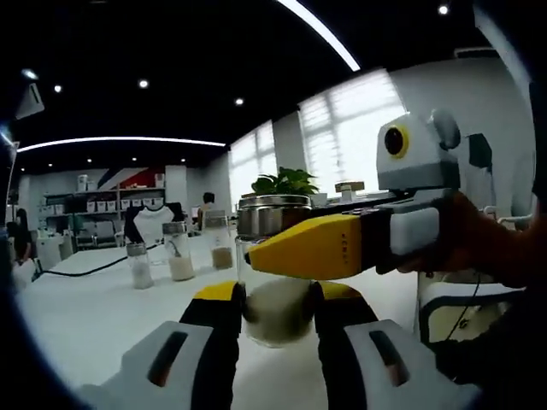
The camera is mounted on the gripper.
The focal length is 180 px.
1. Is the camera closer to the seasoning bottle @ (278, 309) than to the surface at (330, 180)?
Yep
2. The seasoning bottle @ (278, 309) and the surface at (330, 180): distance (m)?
2.618 m
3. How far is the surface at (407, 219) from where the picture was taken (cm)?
6.6 cm
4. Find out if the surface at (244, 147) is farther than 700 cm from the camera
Nope
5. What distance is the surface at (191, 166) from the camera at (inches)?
192.7 in
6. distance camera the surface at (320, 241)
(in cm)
6.8 cm
